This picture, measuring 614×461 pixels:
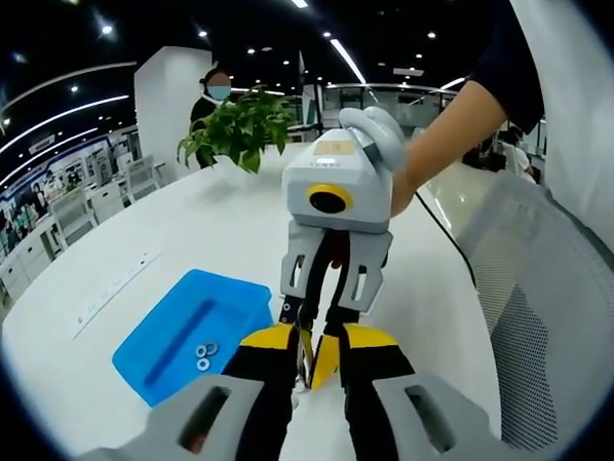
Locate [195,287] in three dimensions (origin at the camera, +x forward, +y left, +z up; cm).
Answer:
(24.4, 14.3, -7.3)

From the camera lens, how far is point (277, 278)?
305 millimetres

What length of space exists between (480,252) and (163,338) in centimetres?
48.0

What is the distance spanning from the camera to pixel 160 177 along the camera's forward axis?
2376mm

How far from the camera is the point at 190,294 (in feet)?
0.781

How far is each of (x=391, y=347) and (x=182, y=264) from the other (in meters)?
0.377

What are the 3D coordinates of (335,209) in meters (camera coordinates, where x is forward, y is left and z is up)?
(0.135, -0.018, 0.013)

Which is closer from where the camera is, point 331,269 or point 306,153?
point 306,153

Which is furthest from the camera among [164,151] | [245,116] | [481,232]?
[164,151]

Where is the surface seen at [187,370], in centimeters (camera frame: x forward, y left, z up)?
(17.1, 13.0, -15.0)

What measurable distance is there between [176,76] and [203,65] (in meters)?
0.672

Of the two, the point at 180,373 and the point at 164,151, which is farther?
the point at 164,151

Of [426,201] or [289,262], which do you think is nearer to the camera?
[289,262]

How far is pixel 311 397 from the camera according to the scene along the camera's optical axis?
0.152 metres

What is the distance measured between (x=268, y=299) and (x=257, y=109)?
60.7 centimetres

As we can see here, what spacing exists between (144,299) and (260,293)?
22.8cm

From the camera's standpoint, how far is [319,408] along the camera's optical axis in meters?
0.142

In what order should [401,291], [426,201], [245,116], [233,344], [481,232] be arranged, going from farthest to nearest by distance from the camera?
[245,116], [426,201], [481,232], [401,291], [233,344]

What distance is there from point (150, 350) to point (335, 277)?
26.0 cm

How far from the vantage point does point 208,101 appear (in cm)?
128.5

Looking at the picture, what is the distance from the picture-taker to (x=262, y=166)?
3.283ft

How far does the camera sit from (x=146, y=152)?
263.4cm

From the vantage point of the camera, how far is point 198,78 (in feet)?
8.398
